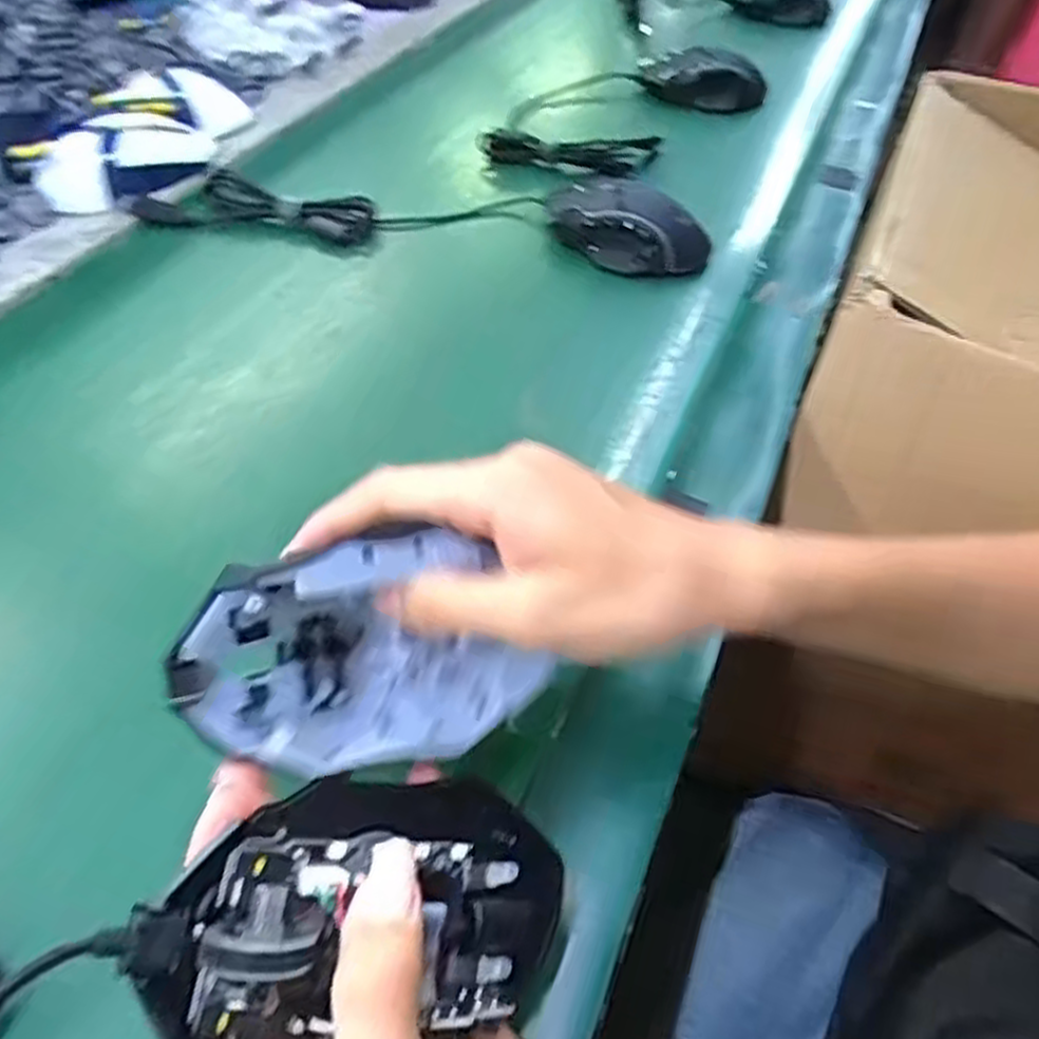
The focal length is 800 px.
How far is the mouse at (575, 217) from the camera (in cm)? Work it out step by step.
Opposite edges: (131, 202), (712, 250)
Actual span ≈ 38.9 cm
Apparent span = √((712 − 131)² + (250 − 202)²) = 583 px
Distance from the camera = focal length × actual span ÷ apparent span = 800 × 38.9 ÷ 583 = 53.4 cm
